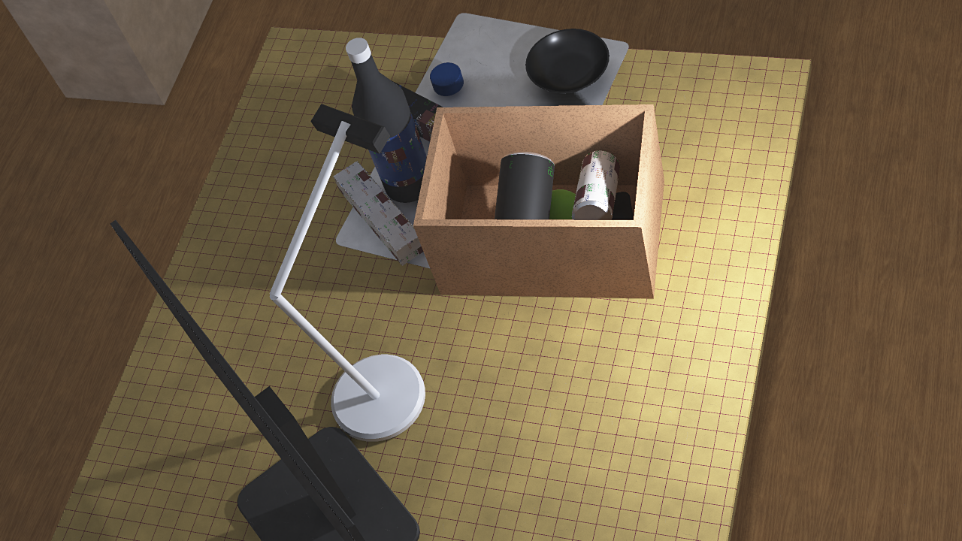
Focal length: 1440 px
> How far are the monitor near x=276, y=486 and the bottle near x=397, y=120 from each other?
0.5 m
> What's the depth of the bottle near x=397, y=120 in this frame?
2.0 m
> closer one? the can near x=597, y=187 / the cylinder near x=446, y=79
The can
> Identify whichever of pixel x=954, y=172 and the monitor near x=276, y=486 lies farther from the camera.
Pixel x=954, y=172
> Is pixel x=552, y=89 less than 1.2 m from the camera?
No
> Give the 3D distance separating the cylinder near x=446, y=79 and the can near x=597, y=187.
0.4 m
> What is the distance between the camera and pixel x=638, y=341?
1.9 m
